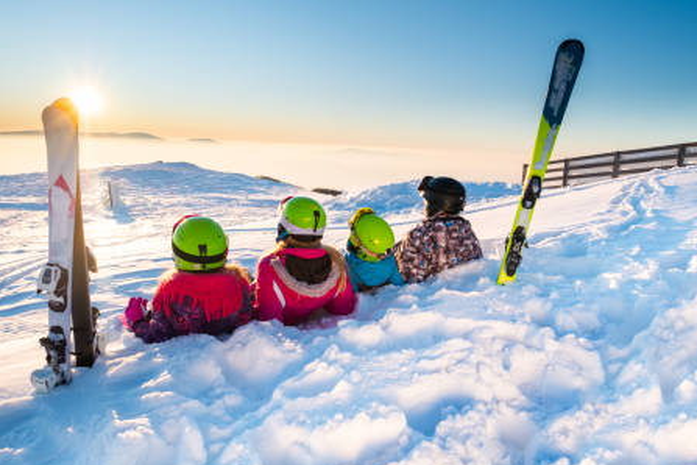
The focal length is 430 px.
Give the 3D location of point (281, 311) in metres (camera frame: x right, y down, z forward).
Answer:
(-0.54, 0.65, 3.53)

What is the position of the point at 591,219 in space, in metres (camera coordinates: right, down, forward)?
(3.31, -0.17, 5.57)

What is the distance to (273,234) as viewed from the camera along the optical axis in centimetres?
1137

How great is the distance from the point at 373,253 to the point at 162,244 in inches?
334

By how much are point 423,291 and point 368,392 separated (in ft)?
6.05

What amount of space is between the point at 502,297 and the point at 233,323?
2219 millimetres

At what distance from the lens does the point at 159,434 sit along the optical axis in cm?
214

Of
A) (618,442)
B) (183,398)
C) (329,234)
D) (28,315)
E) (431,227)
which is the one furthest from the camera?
(329,234)

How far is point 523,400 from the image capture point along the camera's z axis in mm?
2342

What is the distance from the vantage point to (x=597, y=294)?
337cm

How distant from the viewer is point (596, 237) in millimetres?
4616

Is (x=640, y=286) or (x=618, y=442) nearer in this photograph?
(x=618, y=442)

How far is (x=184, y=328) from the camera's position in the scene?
10.8 ft

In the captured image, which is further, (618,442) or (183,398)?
(183,398)

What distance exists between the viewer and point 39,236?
1412 centimetres

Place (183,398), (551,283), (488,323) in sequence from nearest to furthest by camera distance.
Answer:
(183,398)
(488,323)
(551,283)

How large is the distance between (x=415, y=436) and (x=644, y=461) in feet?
3.47

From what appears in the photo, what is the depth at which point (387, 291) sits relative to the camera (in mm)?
4301

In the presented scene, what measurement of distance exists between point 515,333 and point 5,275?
918cm

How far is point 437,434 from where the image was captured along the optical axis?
208 cm

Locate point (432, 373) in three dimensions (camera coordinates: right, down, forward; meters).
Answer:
(0.51, 0.85, 2.50)

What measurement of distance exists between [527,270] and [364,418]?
273 centimetres
